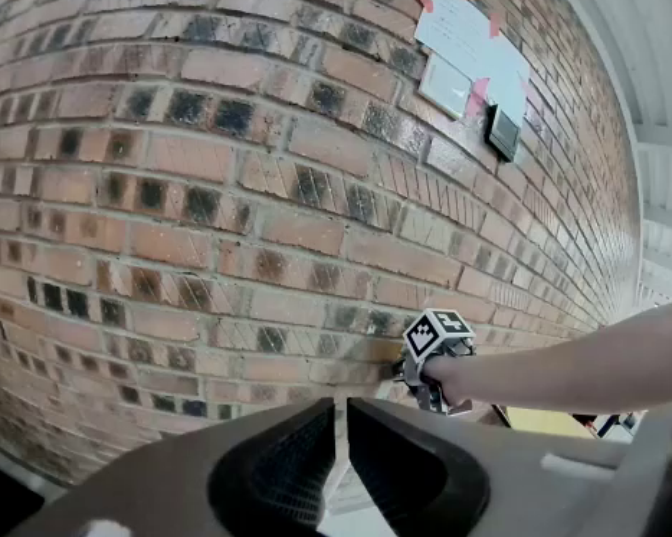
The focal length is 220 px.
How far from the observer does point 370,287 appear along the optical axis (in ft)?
1.17

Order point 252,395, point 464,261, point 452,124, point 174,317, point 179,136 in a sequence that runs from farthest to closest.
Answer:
point 464,261 > point 252,395 > point 452,124 > point 174,317 > point 179,136

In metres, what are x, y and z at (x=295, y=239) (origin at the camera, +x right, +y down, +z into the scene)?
(-0.057, -0.041, 0.305)

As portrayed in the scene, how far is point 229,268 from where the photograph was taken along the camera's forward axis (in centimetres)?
29.0

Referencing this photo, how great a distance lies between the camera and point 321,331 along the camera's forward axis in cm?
35.5

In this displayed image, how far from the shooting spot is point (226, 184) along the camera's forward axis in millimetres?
262

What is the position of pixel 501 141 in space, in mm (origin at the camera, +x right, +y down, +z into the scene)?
(312, -256, 334)

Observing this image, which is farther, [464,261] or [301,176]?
[464,261]

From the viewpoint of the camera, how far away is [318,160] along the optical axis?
11.17 inches

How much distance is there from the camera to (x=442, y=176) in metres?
0.34

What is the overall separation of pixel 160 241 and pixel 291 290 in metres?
0.20

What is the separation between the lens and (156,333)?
0.28 m

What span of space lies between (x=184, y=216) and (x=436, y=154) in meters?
0.39

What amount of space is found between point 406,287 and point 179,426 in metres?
0.54

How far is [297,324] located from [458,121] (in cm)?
44.3

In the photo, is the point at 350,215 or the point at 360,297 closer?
the point at 350,215

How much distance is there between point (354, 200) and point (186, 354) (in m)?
0.36

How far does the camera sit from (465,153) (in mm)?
336

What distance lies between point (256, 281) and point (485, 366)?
0.33 m

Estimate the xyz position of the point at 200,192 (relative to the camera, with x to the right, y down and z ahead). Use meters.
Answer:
(-0.174, -0.102, 0.255)

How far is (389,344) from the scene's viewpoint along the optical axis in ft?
1.32

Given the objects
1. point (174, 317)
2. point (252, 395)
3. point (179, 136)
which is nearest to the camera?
point (179, 136)

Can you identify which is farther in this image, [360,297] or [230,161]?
[360,297]
